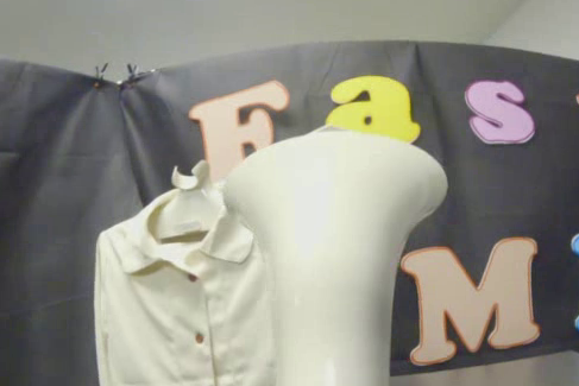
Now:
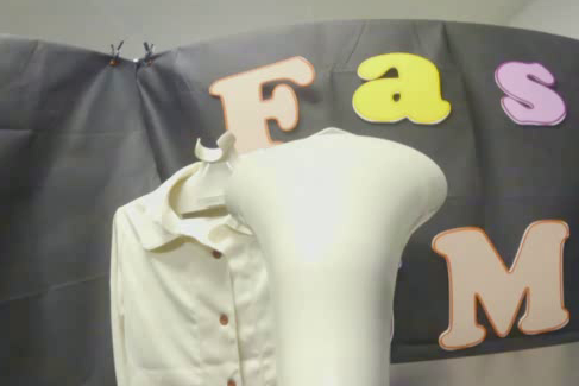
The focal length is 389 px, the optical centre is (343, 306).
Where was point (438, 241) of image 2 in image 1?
[407, 261]
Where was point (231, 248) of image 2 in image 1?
[205, 272]
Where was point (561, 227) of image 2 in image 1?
[529, 244]
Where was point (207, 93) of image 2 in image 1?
[187, 117]
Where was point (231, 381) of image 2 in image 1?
out of view
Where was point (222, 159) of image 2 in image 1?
[197, 187]
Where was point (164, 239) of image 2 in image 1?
[144, 263]
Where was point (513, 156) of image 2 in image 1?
[481, 175]
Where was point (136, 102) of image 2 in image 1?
[119, 125]
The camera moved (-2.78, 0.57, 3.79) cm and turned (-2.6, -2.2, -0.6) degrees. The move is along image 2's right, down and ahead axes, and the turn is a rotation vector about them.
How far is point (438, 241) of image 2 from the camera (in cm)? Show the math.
In image 1: (407, 261)
Lens distortion: too large to triangulate
Depth by eye ≈ 84.9 cm
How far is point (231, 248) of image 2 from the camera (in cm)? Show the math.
In image 1: (205, 272)
Lens distortion: too large to triangulate
Depth by eye ≈ 51.2 cm
